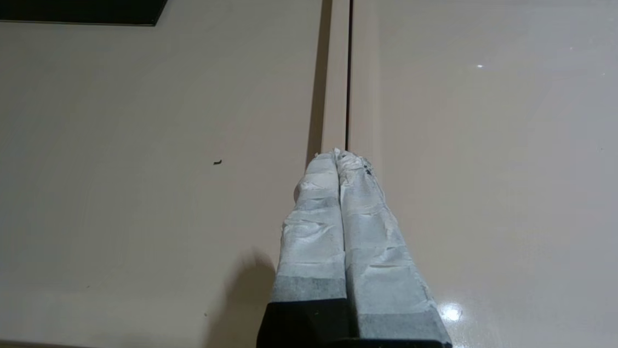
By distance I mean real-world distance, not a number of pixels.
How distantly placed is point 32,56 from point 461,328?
40.2 cm

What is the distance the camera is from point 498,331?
19.7 cm

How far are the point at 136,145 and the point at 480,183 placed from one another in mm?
251

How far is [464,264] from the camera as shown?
21.7 centimetres

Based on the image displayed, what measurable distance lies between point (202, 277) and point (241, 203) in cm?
5.4

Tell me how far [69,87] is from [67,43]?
59 millimetres

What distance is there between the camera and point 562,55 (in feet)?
1.012

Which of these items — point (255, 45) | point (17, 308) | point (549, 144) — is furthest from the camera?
point (255, 45)

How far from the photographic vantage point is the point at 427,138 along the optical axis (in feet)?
0.871

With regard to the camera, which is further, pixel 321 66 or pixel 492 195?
pixel 321 66

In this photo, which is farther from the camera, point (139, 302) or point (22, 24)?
point (22, 24)

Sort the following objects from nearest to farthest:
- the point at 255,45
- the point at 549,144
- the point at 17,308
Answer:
the point at 17,308, the point at 549,144, the point at 255,45

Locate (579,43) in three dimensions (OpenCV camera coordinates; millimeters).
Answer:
(245, -118, 316)

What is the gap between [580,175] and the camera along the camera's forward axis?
0.247 m

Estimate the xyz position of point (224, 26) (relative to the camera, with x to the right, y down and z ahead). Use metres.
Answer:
(-0.078, -0.138, 0.329)

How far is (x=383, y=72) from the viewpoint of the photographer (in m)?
0.300

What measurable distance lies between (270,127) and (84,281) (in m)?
0.159

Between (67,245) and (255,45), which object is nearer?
(67,245)

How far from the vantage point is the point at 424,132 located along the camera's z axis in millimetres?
268

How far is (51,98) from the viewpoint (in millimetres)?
288

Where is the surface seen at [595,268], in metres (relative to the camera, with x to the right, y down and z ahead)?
(0.177, 0.058, 0.213)

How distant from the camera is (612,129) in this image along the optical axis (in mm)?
266

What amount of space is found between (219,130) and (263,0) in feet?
0.519
